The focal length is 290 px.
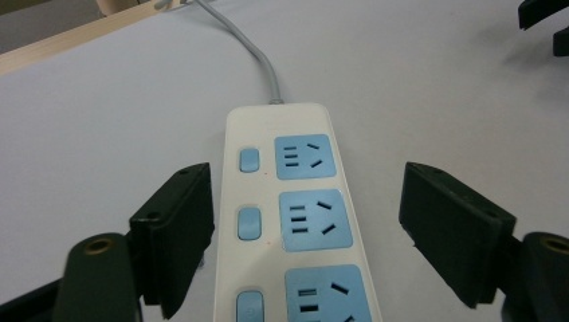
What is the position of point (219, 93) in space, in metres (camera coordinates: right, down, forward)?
(-0.059, -0.062, 0.265)

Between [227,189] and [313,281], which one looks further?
[227,189]

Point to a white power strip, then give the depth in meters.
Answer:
(295, 222), 0.149 meters

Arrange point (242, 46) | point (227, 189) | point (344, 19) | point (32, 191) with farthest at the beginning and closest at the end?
point (344, 19), point (242, 46), point (32, 191), point (227, 189)

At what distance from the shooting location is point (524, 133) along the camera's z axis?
0.763 ft

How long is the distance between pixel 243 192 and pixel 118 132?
0.455 feet

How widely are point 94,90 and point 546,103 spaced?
1.344 ft

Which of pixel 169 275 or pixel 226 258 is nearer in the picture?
pixel 169 275

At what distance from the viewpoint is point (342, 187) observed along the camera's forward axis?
163mm

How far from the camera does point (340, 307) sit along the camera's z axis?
0.124m

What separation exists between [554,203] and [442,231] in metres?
0.175

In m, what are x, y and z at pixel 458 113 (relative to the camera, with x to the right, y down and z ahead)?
(0.149, -0.041, 0.248)

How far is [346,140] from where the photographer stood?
227 mm

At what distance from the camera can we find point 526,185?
0.655 ft

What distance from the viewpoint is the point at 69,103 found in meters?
0.257

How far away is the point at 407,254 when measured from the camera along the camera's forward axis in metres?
0.169

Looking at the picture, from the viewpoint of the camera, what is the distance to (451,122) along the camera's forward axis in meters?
0.240

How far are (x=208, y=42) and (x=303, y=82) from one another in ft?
0.423
